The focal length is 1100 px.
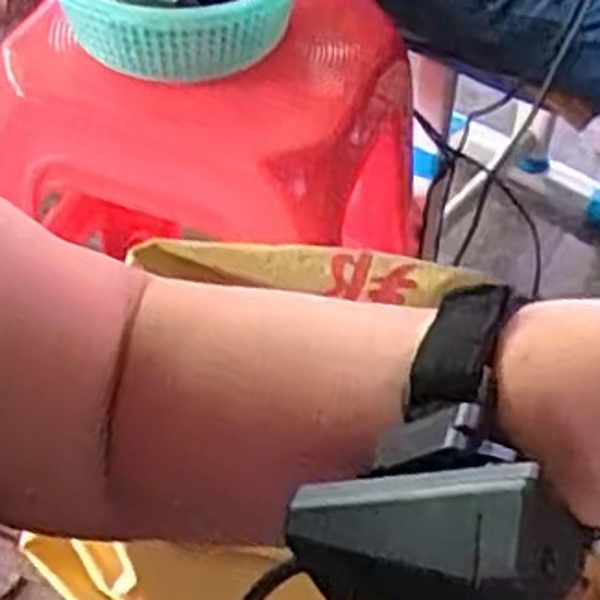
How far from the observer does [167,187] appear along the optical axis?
0.96 m

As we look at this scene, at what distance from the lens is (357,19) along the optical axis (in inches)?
40.97

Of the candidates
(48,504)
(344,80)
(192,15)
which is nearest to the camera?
(48,504)

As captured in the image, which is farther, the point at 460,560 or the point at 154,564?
the point at 154,564

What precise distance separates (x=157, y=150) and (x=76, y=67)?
99 mm

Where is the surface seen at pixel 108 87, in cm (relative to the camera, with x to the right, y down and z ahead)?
(-16.0, -17.8, 92.4)

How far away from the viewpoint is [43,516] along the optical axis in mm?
386

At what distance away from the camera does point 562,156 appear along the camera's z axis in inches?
65.09

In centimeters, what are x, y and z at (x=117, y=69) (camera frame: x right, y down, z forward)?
(-15.3, -19.4, 92.8)

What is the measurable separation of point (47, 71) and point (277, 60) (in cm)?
20.5

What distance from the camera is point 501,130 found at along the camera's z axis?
63.34 inches

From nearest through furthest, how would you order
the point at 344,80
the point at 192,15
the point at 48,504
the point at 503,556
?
the point at 503,556 < the point at 48,504 < the point at 192,15 < the point at 344,80

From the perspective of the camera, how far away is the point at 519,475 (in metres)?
0.25

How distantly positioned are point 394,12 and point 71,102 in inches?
13.55

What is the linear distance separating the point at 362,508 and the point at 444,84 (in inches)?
40.19

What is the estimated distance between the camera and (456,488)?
10.19 inches

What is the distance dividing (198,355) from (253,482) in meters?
0.04

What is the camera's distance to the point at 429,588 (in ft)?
0.84

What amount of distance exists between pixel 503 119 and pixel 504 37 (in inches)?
22.53

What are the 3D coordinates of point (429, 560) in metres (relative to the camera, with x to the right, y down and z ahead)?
(0.030, 0.061, 0.255)

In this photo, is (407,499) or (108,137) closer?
(407,499)

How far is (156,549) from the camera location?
2.955 ft

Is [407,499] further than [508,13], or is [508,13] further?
[508,13]
